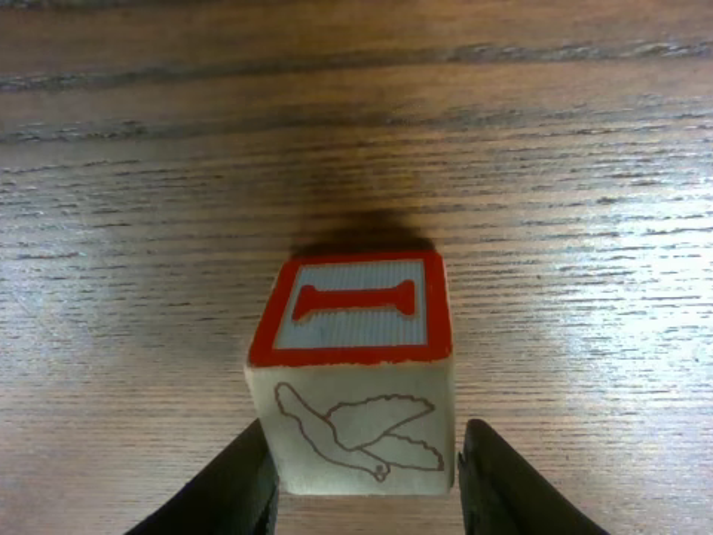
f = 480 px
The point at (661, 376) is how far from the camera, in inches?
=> Roughly 3.9 inches from the viewpoint.
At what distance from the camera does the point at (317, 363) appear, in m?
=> 0.068 metres.
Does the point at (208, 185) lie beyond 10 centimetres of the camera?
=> No
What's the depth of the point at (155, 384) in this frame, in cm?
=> 11.4 centimetres or so.
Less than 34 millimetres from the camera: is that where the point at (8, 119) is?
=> No
